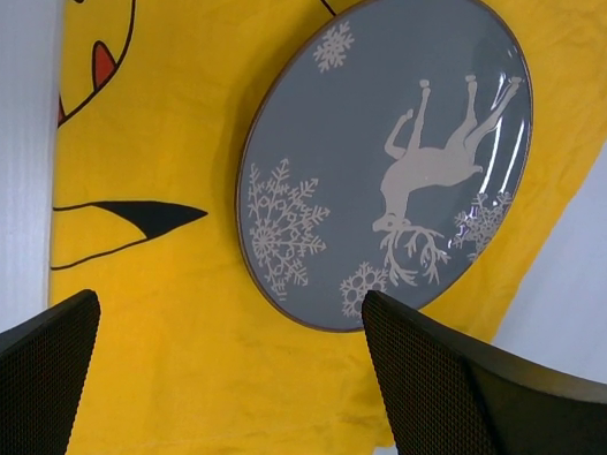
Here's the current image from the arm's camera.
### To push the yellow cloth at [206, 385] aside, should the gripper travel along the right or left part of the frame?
left

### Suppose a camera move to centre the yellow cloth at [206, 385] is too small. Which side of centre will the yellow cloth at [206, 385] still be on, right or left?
left

